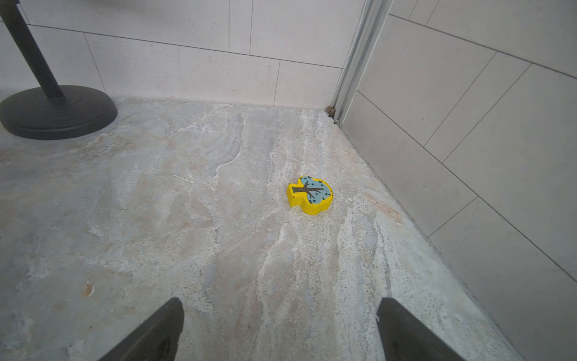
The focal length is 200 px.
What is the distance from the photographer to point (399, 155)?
0.34 m

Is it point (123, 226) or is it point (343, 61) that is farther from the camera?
point (343, 61)

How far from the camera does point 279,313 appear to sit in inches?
6.45

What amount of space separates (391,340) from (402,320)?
1.4 centimetres

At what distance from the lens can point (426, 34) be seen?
28.4 cm

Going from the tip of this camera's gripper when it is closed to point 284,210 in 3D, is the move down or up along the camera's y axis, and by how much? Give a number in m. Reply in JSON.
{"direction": "up", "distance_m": 0.027}

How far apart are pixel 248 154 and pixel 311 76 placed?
26.4cm

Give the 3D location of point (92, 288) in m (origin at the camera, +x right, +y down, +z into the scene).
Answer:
(-0.142, 0.070, 0.153)

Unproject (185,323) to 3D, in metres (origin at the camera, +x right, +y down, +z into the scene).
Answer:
(-0.070, 0.092, 0.148)

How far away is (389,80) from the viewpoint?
345mm

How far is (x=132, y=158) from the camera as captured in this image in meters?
0.25

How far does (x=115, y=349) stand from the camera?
6.5cm

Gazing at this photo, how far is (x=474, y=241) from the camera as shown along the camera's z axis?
256 mm

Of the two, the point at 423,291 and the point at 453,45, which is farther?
the point at 453,45

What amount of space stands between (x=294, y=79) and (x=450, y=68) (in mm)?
278

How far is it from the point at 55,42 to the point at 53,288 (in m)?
0.35

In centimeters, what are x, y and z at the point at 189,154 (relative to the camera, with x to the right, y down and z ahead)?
(-12.4, -4.3, 27.5)

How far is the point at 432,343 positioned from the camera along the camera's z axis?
0.213 feet

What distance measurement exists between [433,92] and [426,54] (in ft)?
0.18

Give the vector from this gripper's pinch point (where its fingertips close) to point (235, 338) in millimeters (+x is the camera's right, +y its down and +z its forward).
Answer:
(-33, 51, 52)

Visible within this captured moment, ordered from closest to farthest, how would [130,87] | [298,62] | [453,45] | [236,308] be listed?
1. [236,308]
2. [453,45]
3. [130,87]
4. [298,62]

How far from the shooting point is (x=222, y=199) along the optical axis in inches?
9.24

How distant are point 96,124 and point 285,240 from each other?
29.1 centimetres

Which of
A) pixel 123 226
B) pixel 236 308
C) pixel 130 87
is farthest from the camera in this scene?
pixel 130 87

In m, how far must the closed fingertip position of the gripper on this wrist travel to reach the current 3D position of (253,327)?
0.08

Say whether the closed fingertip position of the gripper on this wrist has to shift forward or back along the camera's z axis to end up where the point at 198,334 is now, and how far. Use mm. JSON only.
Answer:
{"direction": "forward", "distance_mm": 50}

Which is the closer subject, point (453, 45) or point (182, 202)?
point (182, 202)
